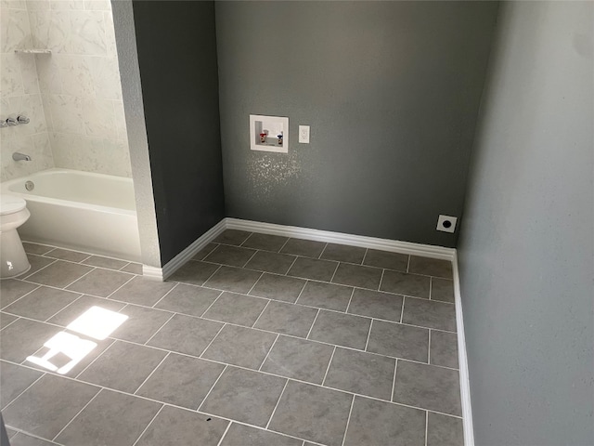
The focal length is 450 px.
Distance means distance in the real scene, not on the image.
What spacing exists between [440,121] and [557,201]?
1.82 m

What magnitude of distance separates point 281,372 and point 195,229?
1.35 m

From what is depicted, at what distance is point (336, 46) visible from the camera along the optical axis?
274 cm

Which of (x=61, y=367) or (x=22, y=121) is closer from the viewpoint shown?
(x=61, y=367)

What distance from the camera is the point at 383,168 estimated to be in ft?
9.55

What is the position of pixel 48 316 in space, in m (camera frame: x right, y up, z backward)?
(-1.29, -0.48, -2.32)

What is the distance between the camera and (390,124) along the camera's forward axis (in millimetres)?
2803

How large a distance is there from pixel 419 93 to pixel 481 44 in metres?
0.41

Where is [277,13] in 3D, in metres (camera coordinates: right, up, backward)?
(-0.12, 1.29, -2.76)

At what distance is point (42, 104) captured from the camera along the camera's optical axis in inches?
135

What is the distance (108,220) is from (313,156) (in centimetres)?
139

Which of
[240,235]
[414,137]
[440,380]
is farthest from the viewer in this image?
[240,235]

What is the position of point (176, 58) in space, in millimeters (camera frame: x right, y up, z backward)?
(-682, 935, -2541)

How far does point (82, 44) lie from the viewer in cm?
318

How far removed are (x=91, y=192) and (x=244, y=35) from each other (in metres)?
1.77

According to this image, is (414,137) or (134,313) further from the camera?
(414,137)

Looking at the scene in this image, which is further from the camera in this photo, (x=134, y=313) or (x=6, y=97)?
(x=6, y=97)

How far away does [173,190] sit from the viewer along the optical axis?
8.79 feet

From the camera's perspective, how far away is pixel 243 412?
1766mm

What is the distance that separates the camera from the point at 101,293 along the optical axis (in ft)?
8.33

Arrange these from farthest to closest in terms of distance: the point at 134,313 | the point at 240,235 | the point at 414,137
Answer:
the point at 240,235 → the point at 414,137 → the point at 134,313

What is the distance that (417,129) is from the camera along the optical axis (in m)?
2.77

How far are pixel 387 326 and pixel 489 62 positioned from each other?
1.54 meters
